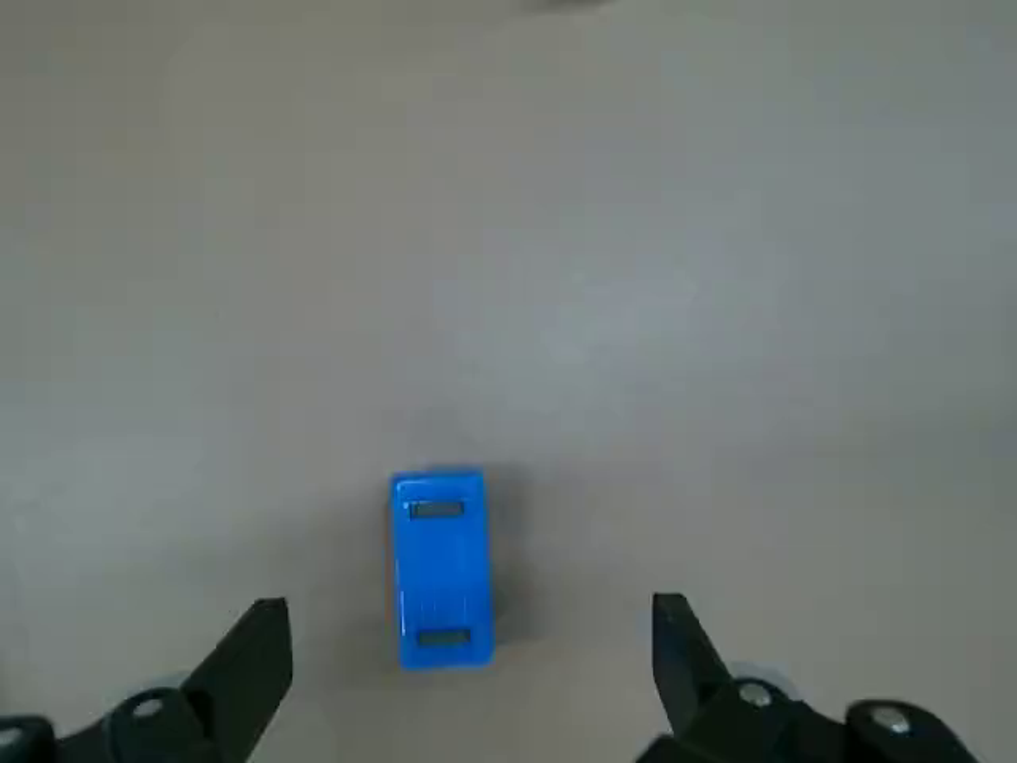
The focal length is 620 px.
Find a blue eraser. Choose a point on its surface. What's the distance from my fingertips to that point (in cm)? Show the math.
Where the fingertips would meet: pixel (476, 599), depth ≈ 15.6 cm
Blue eraser: pixel (439, 509), depth ≈ 34.4 cm
Forward = object depth - fingertip depth = 34.4 - 15.6 = 18.8 cm
Right of the fingertips ≈ -3.1 cm
Down from the fingertips ≈ 1.5 cm
Total distance = sqrt(forward^2 + right^2 + down^2) = sqrt(18.8^2 + (-3.1)^2 + 1.5^2) = 19.1 cm
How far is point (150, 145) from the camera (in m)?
0.387
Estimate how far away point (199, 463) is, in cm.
38.0
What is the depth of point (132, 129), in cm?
38.8
